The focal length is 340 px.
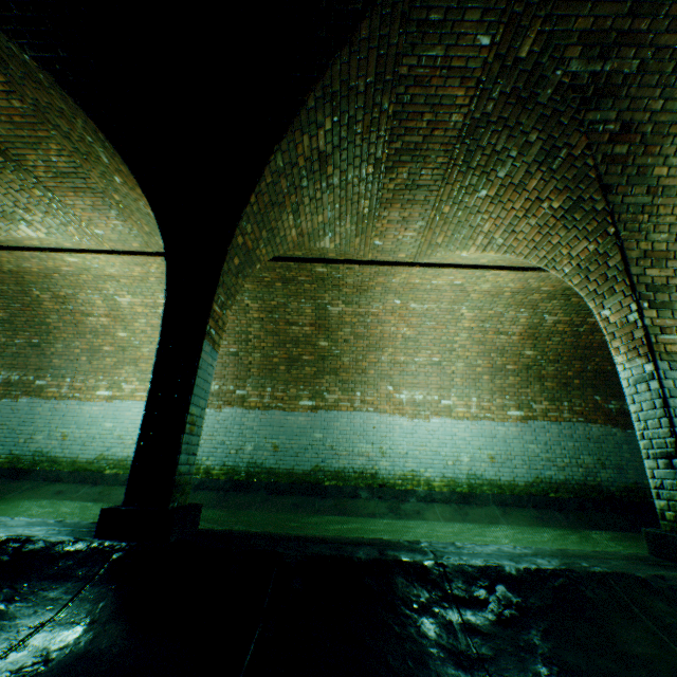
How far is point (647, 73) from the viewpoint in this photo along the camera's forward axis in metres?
3.08

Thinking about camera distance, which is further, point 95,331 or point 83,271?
point 95,331

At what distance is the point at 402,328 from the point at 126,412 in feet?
22.8

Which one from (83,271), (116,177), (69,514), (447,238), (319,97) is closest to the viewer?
(319,97)

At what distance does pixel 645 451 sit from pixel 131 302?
9485 mm

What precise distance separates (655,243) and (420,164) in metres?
2.75

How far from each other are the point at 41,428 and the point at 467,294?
10.4 meters

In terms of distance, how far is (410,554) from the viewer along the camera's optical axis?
2.80 metres

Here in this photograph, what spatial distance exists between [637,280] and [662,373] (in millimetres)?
998

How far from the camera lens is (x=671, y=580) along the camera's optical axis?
2.56 m

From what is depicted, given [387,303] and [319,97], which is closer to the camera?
[319,97]

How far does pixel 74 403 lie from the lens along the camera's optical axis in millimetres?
8250

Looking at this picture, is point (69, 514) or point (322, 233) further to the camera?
point (69, 514)

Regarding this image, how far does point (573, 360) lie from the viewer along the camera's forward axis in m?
8.23

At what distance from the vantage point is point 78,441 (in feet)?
26.1

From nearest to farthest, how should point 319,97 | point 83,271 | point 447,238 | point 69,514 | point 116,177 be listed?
point 319,97 < point 116,177 < point 447,238 < point 69,514 < point 83,271

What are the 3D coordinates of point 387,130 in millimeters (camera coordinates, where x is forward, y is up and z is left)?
(3975, 2441, -578)

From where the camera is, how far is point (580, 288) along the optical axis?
428cm

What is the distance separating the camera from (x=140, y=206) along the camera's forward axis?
514 cm

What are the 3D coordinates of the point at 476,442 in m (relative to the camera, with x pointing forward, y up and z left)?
(7.91, -2.44, -3.23)

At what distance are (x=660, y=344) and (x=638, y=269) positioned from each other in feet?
2.70

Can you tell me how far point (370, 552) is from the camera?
9.20ft

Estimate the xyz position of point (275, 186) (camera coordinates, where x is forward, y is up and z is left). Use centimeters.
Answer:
(390, 175, 73)
